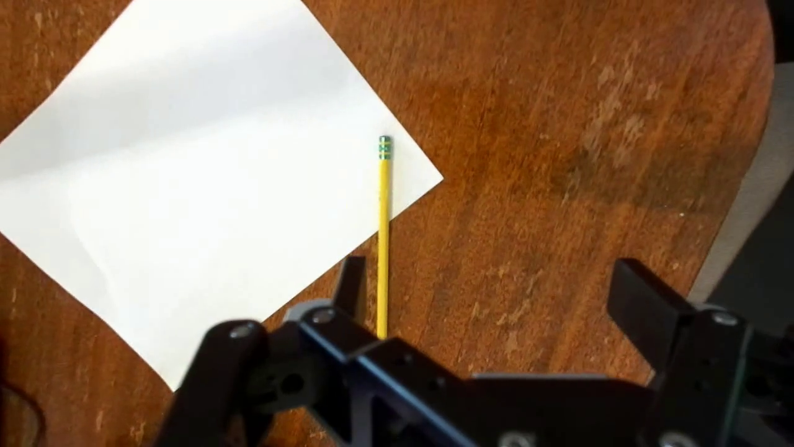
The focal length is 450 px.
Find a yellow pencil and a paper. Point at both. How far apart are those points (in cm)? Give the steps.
Yellow pencil: pixel (384, 148), depth ~ 30.6 cm
Paper: pixel (188, 165), depth ~ 32.4 cm
Difference across the image ~ 14.0 cm
Depth difference = 32.4 - 30.6 = 1.8 cm
Straight-line distance = sqrt(difference across the image**2 + depth difference**2) = sqrt(14.0**2 + 1.8**2) = 14.1 cm
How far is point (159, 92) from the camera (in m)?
0.312
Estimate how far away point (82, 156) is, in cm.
32.8
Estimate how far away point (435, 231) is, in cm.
32.1
